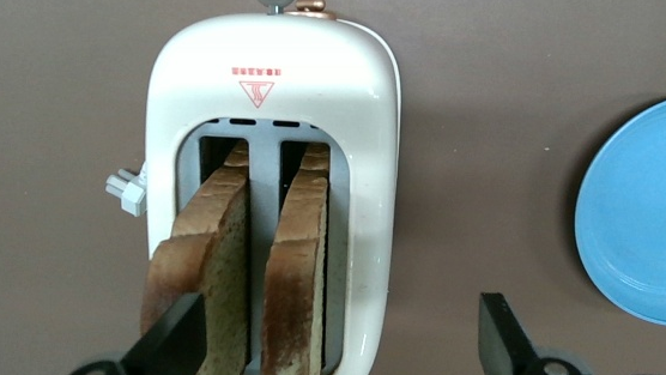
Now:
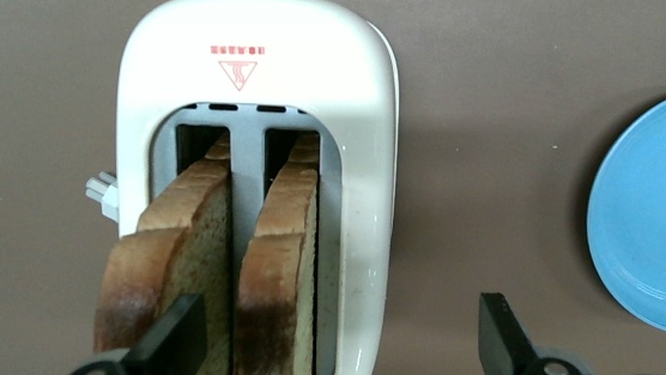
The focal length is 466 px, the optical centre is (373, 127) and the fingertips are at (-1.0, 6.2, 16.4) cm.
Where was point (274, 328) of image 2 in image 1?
[295, 322]
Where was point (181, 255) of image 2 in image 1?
[211, 258]
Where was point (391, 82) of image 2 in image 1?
[394, 97]
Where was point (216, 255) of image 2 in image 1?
[236, 254]
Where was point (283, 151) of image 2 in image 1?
[295, 159]
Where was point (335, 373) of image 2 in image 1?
[343, 357]
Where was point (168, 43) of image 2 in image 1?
[193, 65]
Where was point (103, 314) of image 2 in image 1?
[148, 310]
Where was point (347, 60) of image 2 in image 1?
[355, 80]
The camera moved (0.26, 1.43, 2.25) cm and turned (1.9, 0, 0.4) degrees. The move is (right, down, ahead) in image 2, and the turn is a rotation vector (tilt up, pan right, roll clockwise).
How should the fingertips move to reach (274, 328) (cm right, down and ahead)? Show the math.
In image 1: (295, 322)
Lens distortion: small
Corrected for the turn = (295, 322) rotated by (-1.9, 0, -0.4) degrees = (295, 341)
Shift in x = 295 - 274 = 21 px
Pixels from centre = 295 - 373 = -78 px
Depth = (focal length * move right - pixels from centre * move ahead) / shift = (466 * 0.26 - (-78) * 2.25) / 21 = (121.16 - (-175.5)) / 21 = 296.66 / 21 = 14.1 cm
Right of the camera = (x - centre x) * depth / focal length = (274 - 373) * 14.1 / 466 = -3.0 cm
Down from the camera = (y - centre y) * depth / focal length = (328 - 127) * 14.1 / 466 = 6.1 cm
From the fingertips = (right, down, depth) - fingertips = (-3.0, 6.1, 14.1) - (-1.0, 6.2, 16.4) = (-2.0, -0.1, -2.3) cm
Between the fingers? yes
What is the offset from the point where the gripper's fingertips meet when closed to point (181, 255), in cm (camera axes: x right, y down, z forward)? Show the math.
In image 1: (211, 258)
Lens distortion: small
Corrected for the turn = (211, 258) rotated by (-1.9, 0, -0.4) degrees = (210, 276)
Shift in x = 210 - 181 = 29 px
Pixels from centre = 210 - 373 = -163 px
Depth = (focal length * move right - pixels from centre * move ahead) / shift = (466 * 0.26 - (-163) * 2.25) / 29 = (121.16 - (-366.75)) / 29 = 487.91 / 29 = 16.8 cm
Right of the camera = (x - centre x) * depth / focal length = (181 - 373) * 16.8 / 466 = -6.9 cm
Down from the camera = (y - centre y) * depth / focal length = (255 - 127) * 16.8 / 466 = 4.6 cm
From the fingertips = (right, down, depth) - fingertips = (-6.9, 4.6, 16.8) - (-1.0, 6.2, 16.4) = (-5.9, -1.6, 0.4) cm
Between the fingers? no
